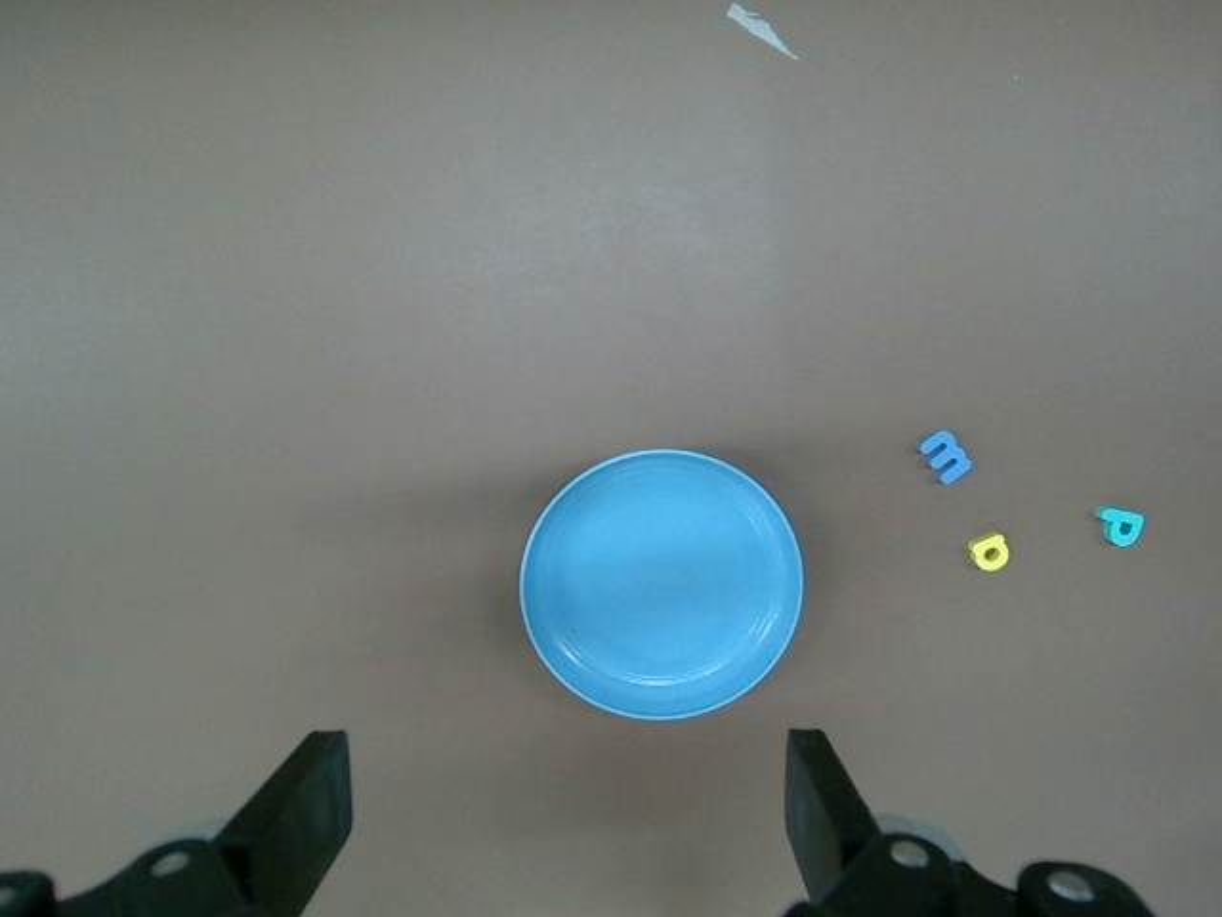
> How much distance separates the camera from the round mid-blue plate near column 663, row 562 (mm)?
Roughly 532 mm.
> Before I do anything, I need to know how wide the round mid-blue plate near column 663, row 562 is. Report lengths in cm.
Roughly 19.5 cm.
